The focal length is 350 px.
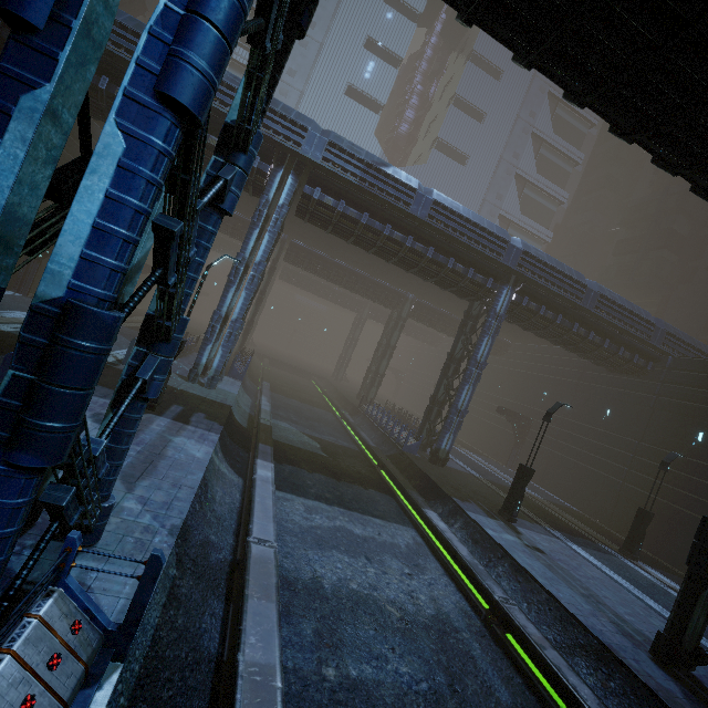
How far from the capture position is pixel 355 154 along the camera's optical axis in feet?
57.1

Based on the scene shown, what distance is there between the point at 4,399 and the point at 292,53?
50974 millimetres

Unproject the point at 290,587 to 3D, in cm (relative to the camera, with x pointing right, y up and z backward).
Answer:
(-139, -510, -772)

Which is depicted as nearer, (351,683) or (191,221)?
(191,221)

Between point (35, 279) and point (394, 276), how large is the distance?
85.1 feet

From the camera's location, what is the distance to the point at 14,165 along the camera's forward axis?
8.28 feet

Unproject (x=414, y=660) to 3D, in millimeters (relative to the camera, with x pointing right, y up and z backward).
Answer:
(1206, -6141, -7082)

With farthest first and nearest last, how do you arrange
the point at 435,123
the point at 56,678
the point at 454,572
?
the point at 435,123, the point at 454,572, the point at 56,678

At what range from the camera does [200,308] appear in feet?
234

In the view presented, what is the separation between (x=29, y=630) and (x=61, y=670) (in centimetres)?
48

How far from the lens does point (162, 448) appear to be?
926 cm

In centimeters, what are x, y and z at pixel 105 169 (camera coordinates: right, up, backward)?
(-187, 138, -266)

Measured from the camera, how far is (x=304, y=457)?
54.0ft

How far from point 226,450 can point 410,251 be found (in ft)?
44.7

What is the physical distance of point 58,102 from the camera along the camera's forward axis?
2623mm

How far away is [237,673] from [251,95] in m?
7.66

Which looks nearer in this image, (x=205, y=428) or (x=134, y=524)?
(x=134, y=524)

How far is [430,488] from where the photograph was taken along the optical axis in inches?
660

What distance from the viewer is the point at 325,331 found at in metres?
77.8

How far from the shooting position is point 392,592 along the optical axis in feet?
29.5

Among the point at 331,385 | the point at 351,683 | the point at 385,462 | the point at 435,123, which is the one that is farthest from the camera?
the point at 435,123

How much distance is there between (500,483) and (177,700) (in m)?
22.3

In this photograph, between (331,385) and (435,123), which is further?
(435,123)
